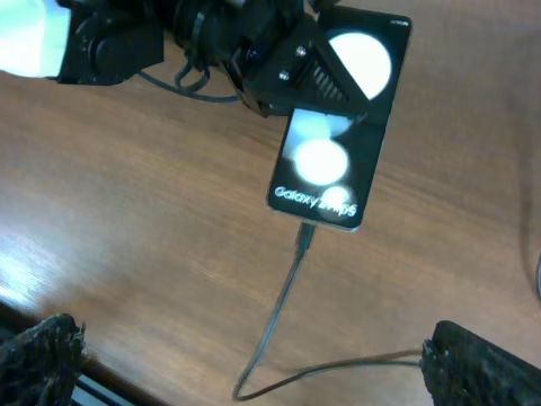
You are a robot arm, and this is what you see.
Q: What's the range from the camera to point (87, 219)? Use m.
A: around 0.466 m
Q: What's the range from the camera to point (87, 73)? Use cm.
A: around 24.3 cm
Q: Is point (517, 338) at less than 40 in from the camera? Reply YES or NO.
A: YES
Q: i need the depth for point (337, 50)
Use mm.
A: around 278 mm
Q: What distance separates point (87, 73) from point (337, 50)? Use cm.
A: around 18.1 cm
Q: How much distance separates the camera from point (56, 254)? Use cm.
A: around 45.7 cm
